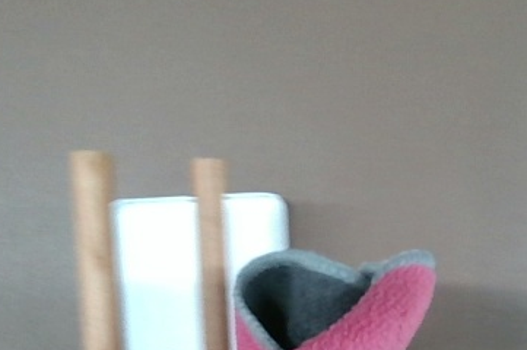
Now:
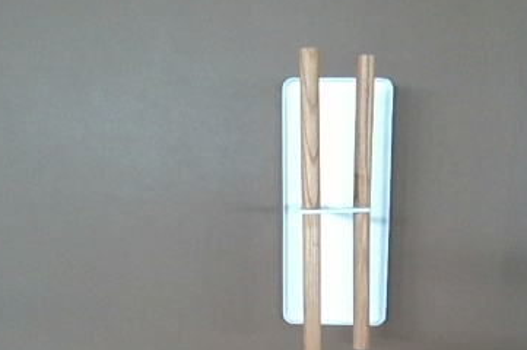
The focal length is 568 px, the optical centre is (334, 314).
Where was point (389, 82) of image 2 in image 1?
[276, 198]
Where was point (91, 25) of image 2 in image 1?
out of view
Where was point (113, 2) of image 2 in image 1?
out of view
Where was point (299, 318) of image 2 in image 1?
out of view
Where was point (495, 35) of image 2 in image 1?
[432, 122]
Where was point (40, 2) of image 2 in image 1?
out of view
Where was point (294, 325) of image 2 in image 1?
out of view
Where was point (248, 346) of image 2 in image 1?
out of view
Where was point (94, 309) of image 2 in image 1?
out of view
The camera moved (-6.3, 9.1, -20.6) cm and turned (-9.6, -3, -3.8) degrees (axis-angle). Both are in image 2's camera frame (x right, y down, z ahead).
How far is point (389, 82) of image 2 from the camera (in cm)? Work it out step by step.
Match in image 1: (276, 198)
Lens distortion: small
Without the rotation = (276, 198) rotated by (9.6, 3, 3.8) degrees = (315, 92)
Shift in x = 315 - 389 = -74 px
Pixels from centre = 315 - 334 = -19 px
Depth = (focal length × move right - pixels from centre × move ahead) / shift = (568 × (-6.3) - (-19) × (-20.6)) / (-74) = (-3578.4 - 391.4) / (-74) = -3969.8 / (-74) = 53.6 cm
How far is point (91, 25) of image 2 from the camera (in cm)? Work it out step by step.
Match in image 1: out of view, so can't triangulate
Estimated depth ≈ 54.0 cm
